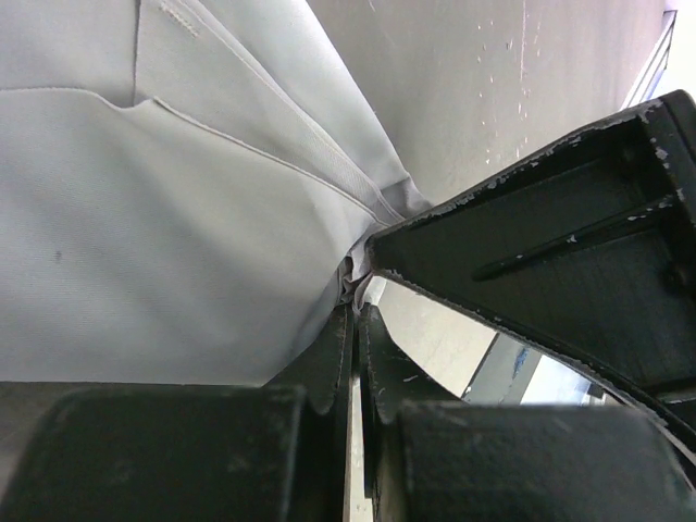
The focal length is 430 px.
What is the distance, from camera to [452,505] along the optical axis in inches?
1.14

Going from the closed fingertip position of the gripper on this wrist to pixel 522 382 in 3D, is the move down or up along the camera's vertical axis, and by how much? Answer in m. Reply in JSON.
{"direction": "down", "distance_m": 0.086}

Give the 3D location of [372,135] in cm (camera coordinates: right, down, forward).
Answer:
(0.6, -4.1, 13.8)

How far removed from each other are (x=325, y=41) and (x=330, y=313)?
0.269 ft

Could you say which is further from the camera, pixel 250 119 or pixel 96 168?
pixel 250 119

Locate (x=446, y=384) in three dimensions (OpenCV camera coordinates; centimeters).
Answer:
(5.5, 7.2, 25.0)

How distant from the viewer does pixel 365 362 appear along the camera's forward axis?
0.09m

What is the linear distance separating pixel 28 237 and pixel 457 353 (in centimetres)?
22.1

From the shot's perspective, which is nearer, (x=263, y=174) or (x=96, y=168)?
(x=96, y=168)

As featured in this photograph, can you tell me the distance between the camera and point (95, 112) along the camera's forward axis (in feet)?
0.26

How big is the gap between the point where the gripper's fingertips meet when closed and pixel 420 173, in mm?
65

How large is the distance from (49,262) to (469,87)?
0.17 m

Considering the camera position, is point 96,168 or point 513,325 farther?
point 513,325

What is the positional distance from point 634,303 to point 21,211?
12.9 cm

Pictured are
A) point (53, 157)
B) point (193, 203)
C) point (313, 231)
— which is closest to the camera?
point (53, 157)

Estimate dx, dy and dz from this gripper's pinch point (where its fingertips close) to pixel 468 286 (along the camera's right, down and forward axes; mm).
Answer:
(31, -12, -31)

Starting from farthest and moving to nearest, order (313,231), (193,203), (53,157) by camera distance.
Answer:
(313,231), (193,203), (53,157)

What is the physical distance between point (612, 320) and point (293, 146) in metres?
0.09

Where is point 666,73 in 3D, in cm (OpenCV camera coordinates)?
(44.7, -26.9, 60.1)

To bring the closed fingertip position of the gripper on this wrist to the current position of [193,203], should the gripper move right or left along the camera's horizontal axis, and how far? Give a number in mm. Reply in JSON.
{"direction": "left", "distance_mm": 38}

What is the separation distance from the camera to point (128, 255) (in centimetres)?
9.0

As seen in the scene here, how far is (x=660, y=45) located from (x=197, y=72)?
2.131ft

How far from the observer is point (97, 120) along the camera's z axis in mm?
79

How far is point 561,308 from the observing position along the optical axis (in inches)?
4.18

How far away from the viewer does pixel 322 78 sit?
0.12 meters

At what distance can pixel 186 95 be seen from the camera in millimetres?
91

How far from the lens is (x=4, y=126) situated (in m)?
0.07
